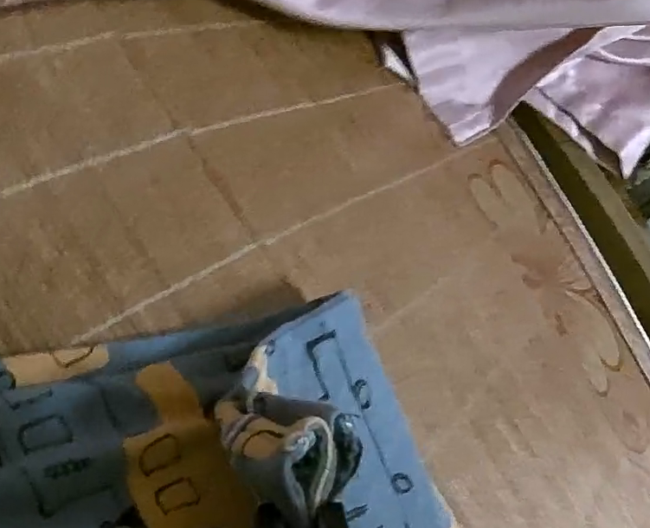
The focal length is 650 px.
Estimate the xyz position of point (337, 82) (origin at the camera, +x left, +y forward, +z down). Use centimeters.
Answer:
(-0.8, 39.7, -11.6)

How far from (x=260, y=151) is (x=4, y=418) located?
189 mm

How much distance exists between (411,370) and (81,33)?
0.751 ft

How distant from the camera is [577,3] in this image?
1.099ft

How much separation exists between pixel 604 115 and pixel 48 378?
1.762 ft

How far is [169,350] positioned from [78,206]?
6.8cm

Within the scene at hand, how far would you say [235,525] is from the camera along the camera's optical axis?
0.662ft

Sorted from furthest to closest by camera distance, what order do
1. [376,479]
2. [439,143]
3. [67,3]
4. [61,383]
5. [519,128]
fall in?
[519,128]
[439,143]
[67,3]
[376,479]
[61,383]

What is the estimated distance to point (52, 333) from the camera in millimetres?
201

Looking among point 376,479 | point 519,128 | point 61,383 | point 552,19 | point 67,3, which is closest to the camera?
point 61,383

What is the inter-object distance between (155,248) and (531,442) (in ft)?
0.785

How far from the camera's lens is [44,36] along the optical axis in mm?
262

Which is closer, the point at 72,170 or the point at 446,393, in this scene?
the point at 72,170

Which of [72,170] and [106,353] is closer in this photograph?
[106,353]

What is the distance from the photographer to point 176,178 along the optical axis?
0.272 m

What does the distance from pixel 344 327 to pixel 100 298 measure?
0.310 feet

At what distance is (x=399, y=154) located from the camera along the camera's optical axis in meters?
0.403

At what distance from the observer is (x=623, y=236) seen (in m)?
0.554

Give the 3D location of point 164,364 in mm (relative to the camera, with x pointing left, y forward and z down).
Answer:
(56, 216, 35)

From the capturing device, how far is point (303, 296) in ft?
0.934

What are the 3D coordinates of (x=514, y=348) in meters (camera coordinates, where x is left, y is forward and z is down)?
(-0.118, 0.383, 0.050)

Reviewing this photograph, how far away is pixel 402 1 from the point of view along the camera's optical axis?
364 millimetres

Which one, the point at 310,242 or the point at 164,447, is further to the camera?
the point at 310,242
